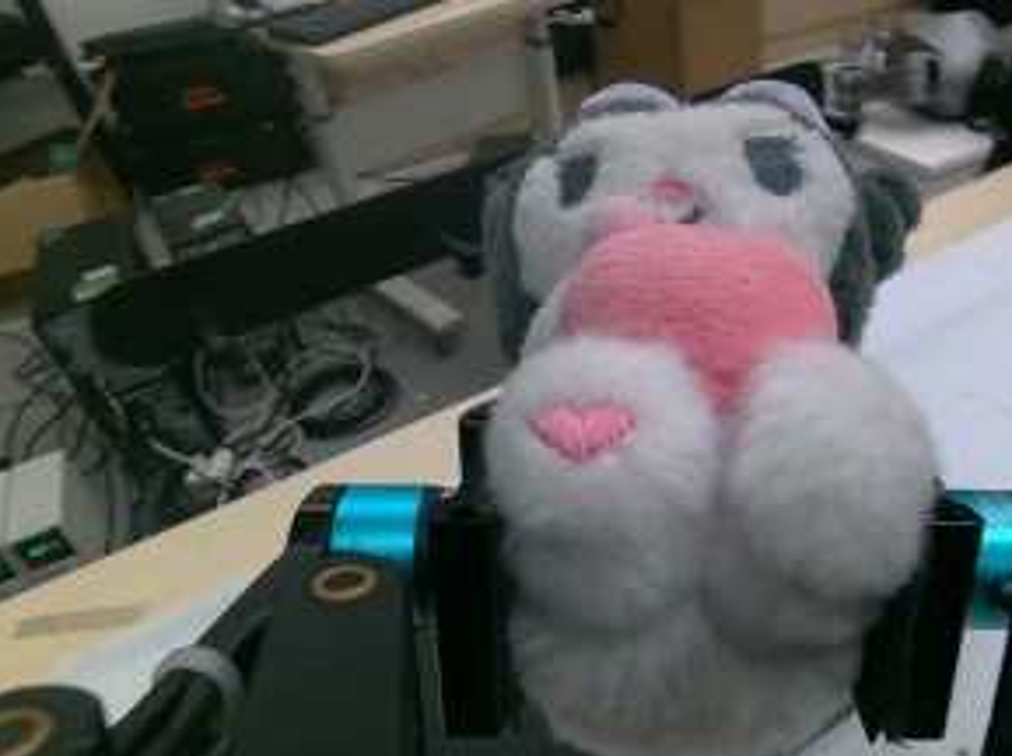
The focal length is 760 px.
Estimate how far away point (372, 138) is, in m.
1.759
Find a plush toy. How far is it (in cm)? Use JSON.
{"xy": [712, 453], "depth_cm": 6.9}
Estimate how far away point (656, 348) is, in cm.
7.3
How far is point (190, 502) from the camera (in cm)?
139.2
